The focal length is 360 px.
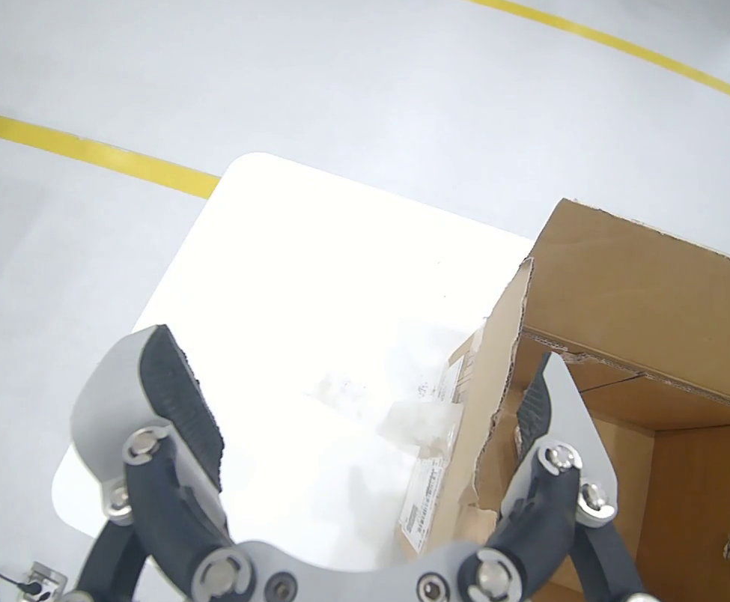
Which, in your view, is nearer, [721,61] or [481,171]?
[481,171]

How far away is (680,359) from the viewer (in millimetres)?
311

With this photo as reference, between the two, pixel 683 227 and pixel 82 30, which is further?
pixel 82 30

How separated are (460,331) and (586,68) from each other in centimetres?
177.9

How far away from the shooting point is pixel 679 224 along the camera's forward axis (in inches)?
52.97

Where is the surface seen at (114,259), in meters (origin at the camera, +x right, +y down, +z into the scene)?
(-0.840, -0.142, 1.189)

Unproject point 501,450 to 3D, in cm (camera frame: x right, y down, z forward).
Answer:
(17.6, 19.2, 44.3)

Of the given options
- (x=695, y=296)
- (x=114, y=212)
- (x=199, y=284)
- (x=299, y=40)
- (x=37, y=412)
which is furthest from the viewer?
(x=299, y=40)

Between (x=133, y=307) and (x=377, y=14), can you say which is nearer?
(x=133, y=307)

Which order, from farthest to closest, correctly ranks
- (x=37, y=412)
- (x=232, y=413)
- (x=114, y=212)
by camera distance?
(x=114, y=212) → (x=37, y=412) → (x=232, y=413)

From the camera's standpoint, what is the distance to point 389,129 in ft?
4.723

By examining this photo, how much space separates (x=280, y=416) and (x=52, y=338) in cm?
107.9

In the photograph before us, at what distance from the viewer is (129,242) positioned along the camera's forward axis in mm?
1215

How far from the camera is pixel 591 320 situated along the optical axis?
1.040ft

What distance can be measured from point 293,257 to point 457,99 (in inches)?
51.98

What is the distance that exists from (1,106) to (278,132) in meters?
1.212

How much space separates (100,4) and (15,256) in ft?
4.484

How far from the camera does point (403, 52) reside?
1607mm

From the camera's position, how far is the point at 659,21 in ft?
5.986

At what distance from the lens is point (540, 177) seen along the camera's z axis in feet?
4.558

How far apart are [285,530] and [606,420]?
43.9 centimetres

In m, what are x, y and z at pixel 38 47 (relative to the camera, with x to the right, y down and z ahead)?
(-1.483, -1.162, 1.580)

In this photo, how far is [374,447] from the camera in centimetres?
43.8
